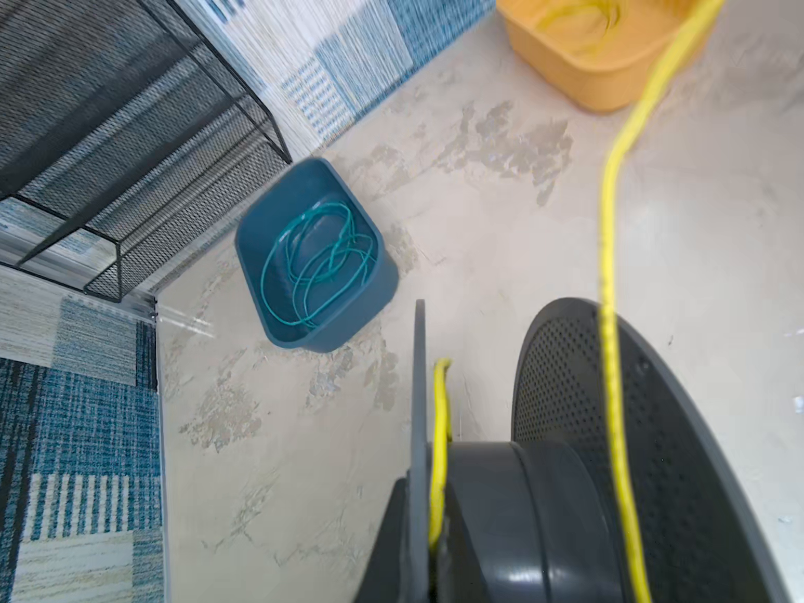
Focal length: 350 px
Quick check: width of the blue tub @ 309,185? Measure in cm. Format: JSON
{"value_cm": 17.4}
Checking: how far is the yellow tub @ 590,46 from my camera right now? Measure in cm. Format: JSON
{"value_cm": 44.2}
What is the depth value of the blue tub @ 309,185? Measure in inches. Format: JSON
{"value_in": 19.8}
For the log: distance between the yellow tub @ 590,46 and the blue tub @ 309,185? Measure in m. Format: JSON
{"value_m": 0.408}
